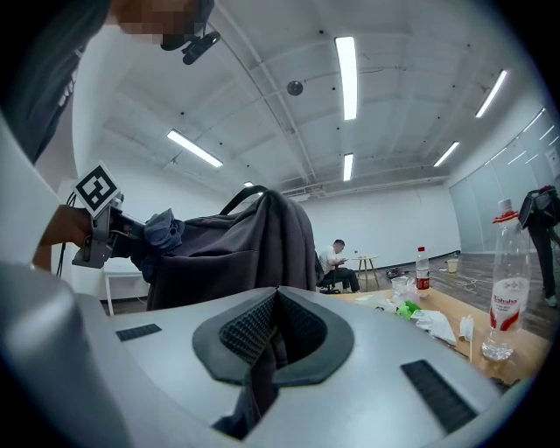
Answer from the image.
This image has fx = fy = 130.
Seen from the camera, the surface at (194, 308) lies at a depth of 0.06m.
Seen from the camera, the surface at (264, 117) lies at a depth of 2.11m.
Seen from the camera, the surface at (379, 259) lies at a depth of 3.50m.
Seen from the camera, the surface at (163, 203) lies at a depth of 2.60m.
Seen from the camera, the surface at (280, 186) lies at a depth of 4.83m.
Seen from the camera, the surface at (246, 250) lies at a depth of 0.12m.
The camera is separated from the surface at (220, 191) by 4.19m.
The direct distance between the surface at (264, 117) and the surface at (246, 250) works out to 2.82m.
